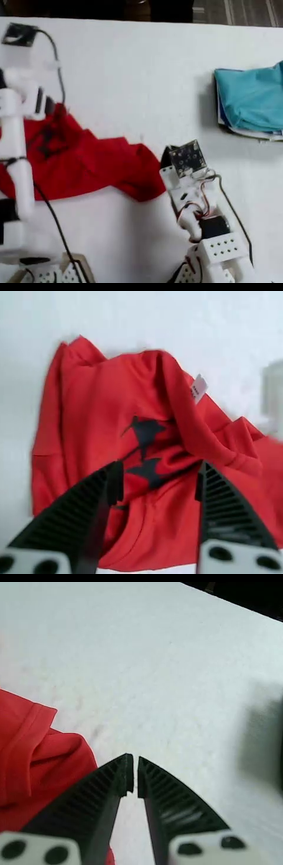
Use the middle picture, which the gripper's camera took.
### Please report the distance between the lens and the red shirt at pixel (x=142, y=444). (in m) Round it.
0.23 m

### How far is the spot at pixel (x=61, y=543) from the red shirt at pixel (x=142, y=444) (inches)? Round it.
6 in

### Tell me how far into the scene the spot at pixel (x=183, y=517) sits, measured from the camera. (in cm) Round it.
23 cm

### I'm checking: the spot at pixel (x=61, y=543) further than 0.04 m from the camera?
yes

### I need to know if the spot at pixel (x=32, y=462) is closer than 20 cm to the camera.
no

